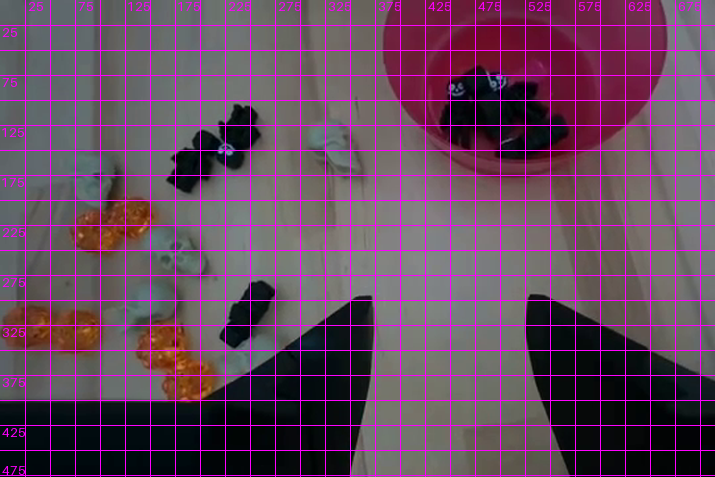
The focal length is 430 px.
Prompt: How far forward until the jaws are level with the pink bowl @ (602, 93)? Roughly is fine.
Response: Roughly 13cm.

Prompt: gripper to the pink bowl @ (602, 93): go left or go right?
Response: Right.

